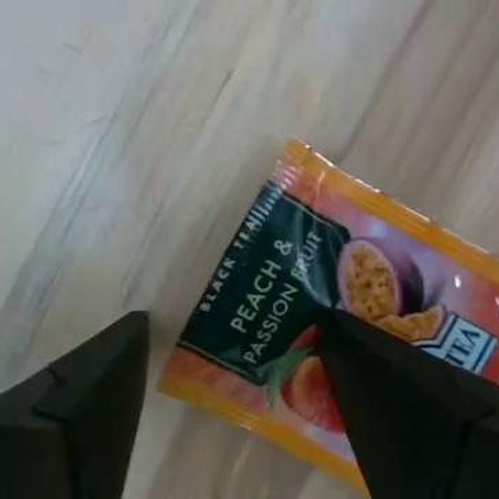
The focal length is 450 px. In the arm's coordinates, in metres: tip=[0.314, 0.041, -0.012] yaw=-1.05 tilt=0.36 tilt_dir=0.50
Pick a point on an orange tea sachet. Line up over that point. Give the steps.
Orange tea sachet: at (370, 277)
Going straight down, the gripper lands at: (239, 332)
Error right in the picture ~ 0.029 m
Error up in the picture ~ 0.014 m
Picture right, in the arm's axes = (cos(yaw), sin(yaw)) = (cos(-1.05), sin(-1.05)) = (0.498, -0.867)
Picture up, in the arm's axes = (-sin(yaw), cos(yaw)) = (0.867, 0.498)
Move = error right * picture right + error up * picture up = 0.029 * (0.498, -0.867) + 0.014 * (0.867, 0.498) = (0.027, -0.018) m
Goal = tip + move = (0.314, 0.041) + (0.027, -0.018) = (0.341, 0.023) m
Distance to move = sqrt(0.027**2 + (-0.018)**2) = 0.032 m
Lined up before moving (within 0.02 m)? 0.032 >= 0.02, so no
